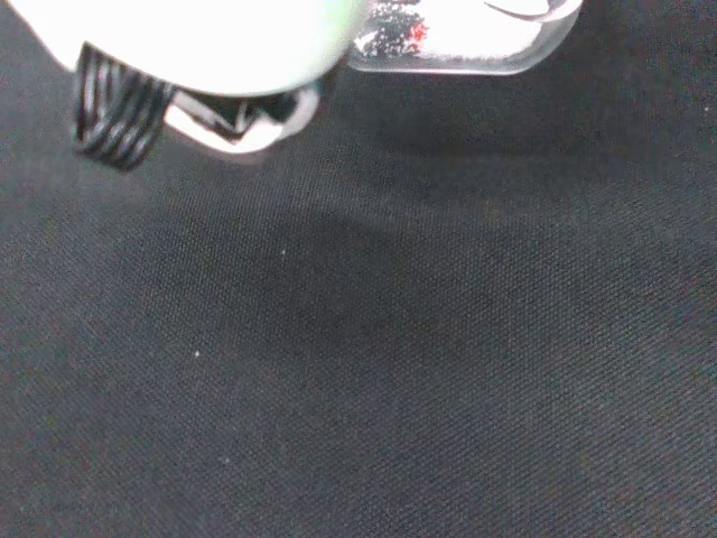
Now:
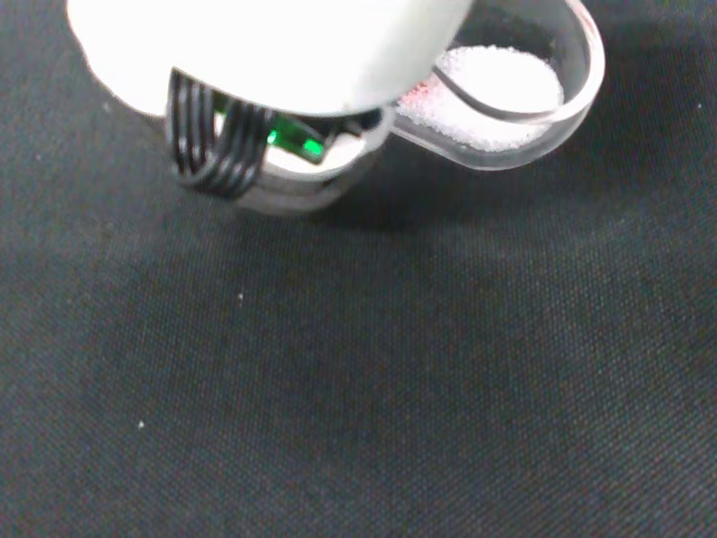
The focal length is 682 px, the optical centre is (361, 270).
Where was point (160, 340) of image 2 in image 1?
[214, 283]
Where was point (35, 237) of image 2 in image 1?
[107, 184]
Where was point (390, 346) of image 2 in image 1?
[411, 304]
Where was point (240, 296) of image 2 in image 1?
[284, 250]
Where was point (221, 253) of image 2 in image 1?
[269, 211]
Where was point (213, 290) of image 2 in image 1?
[260, 244]
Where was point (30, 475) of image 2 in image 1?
[103, 389]
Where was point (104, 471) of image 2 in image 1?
[164, 390]
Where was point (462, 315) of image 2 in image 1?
[476, 282]
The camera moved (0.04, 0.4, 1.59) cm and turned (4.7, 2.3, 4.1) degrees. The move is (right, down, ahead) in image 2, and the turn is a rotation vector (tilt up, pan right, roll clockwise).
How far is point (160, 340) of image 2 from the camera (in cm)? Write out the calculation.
Same point in image 1: (214, 283)
Lens distortion: small
With the camera's turn undone = (214, 283) rotated by (-4.7, -2.3, -4.1) degrees = (188, 351)
Disparity in x = 188 - 160 = 28 px
Pixels from centre = 188 - 361 = -173 px
Depth = (focal length * move right - pixels from centre * move ahead) / disparity = (682 * 0.04 - (-173) * 1.59) / 28 = (27.28 - (-275.07)) / 28 = 302.35 / 28 = 10.8 cm
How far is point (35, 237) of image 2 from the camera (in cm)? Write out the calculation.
Same point in image 1: (107, 184)
Lens distortion: small
With the camera's turn undone = (107, 184) rotated by (-4.7, -2.3, -4.1) degrees = (73, 259)
Disparity in x = 73 - 35 = 38 px
Pixels from centre = 73 - 361 = -288 px
Depth = (focal length * move right - pixels from centre * move ahead) / disparity = (682 * 0.04 - (-288) * 1.59) / 38 = (27.28 - (-457.92)) / 38 = 485.2 / 38 = 12.8 cm
